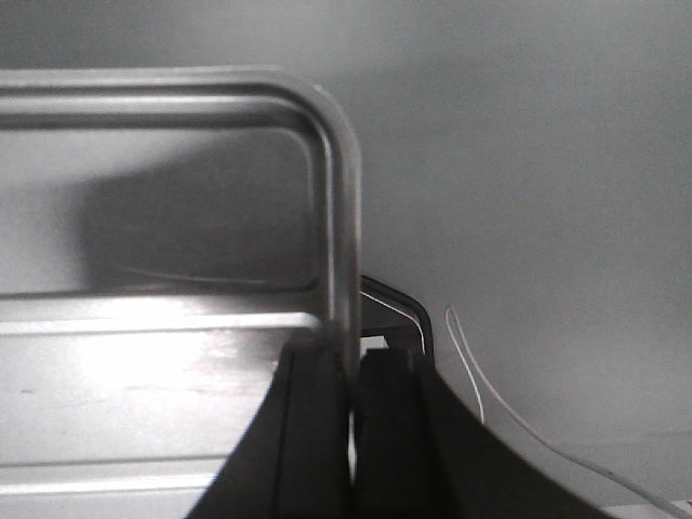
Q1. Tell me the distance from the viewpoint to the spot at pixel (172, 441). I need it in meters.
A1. 0.151 m

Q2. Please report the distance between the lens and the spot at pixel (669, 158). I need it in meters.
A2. 1.084 m

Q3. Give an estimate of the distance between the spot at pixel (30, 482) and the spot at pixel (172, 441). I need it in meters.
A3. 0.044 m

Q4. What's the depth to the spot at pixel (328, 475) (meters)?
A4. 0.077 m

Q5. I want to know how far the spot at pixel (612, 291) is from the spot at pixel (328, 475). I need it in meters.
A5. 1.190 m

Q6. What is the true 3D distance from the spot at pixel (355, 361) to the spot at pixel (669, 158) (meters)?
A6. 1.180 m

